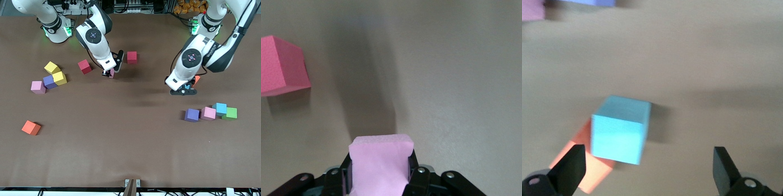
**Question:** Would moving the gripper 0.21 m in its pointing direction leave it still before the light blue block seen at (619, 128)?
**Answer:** no

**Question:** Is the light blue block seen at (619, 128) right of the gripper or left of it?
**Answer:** The lateral correction needed for the light blue block seen at (619, 128) is to the left.

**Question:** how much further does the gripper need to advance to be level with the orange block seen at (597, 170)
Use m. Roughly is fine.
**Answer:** In the pointing direction, the distance still to close between the jaws and the orange block seen at (597, 170) is 0.11 m.

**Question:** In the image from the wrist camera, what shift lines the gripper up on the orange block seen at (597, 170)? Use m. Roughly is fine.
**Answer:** The in-plane displacement between the gripper axis and the orange block seen at (597, 170) amounts to 0.08 m to the left and 0.07 m down.

